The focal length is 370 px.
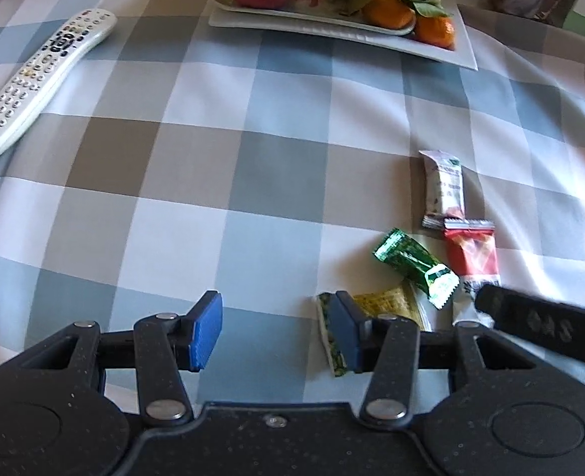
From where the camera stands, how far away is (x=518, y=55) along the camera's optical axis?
0.32 metres

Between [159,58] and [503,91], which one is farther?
[503,91]

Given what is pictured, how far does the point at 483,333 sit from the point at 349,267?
0.15 metres

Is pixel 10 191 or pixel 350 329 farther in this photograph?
pixel 10 191

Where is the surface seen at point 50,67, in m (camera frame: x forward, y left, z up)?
(0.241, 0.203, 0.140)

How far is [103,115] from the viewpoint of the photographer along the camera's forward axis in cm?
26.0

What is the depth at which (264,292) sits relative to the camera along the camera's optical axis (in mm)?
232

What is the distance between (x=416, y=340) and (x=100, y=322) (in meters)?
0.20

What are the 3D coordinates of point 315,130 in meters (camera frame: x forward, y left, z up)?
(0.272, -0.017, 0.080)

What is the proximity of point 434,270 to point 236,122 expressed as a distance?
0.18 meters

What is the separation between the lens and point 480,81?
1.014 ft

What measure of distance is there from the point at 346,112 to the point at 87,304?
23.6cm

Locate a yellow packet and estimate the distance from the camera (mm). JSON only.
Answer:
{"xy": [384, 304], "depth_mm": 215}

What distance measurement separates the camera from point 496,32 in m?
0.33

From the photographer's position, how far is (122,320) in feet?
0.71

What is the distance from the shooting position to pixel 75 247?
22.7cm

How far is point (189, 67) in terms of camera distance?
280mm

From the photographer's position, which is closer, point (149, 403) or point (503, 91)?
point (149, 403)
